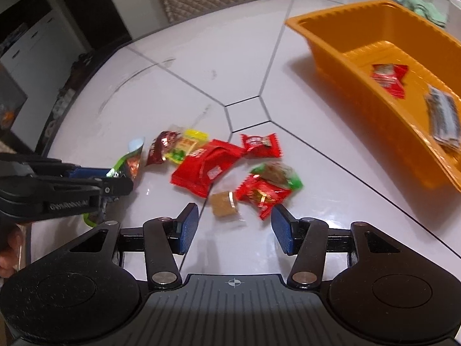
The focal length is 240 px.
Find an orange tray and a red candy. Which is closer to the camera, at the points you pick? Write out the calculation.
Orange tray: pixel (349, 38), depth ≈ 29.3 cm
Red candy: pixel (205, 164), depth ≈ 21.9 cm
Depths: 21.9 < 29.3
Closer to the camera: red candy
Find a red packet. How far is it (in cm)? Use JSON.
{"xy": [263, 195], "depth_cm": 19.5}
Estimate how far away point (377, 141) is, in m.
0.218
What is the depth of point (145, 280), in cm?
19.1
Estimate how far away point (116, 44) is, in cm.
237.8
